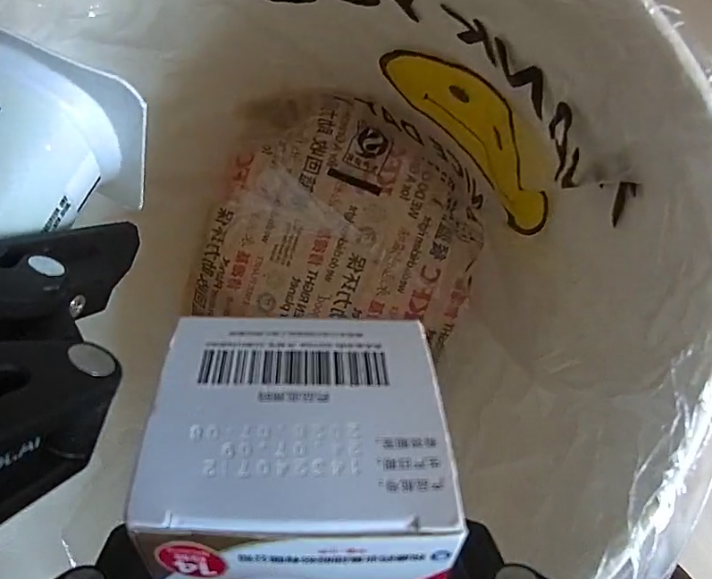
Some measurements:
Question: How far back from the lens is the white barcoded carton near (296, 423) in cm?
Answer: 7.7 cm

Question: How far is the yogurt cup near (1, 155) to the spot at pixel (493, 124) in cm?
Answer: 18.6 cm

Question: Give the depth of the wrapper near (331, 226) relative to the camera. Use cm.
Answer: 38.3 cm

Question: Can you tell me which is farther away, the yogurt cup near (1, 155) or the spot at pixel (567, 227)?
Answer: the spot at pixel (567, 227)

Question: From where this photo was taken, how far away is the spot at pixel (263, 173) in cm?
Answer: 38.1 cm

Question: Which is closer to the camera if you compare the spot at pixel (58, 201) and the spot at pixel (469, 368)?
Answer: the spot at pixel (58, 201)

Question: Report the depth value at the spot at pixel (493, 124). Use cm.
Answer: 21.8 cm

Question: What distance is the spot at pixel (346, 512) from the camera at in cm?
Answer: 6.7 cm

